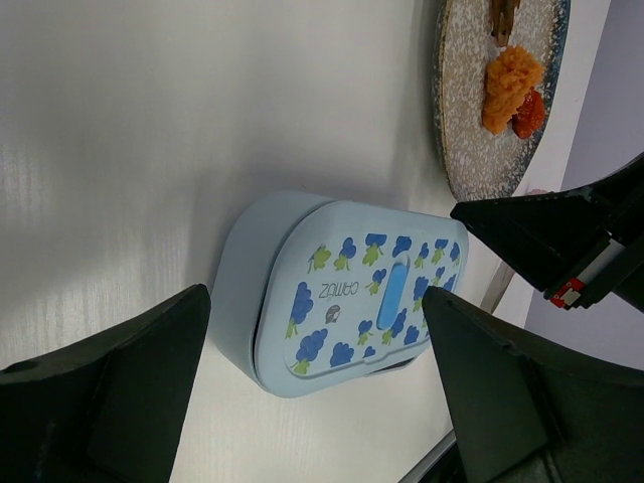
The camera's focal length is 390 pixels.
**What's the range from the camera to the food located at (508, 86)? Report lengths in mm. Tell me briefly.**
The food located at (508, 86) sits about 324 mm away.

**Checking: how far is the lunch box located at (236, 292) from my camera right now? Report lengths in mm. Tell me briefly.**
Close to 170 mm.

**Which is further into the scene, the plate located at (468, 131) or the table located at (151, 121)? Tell me briefly.**
The plate is further.

**So how much further back is point (351, 298) than point (559, 457), then? Report lengths in mm. Tell me briefly.**
132 mm, approximately.

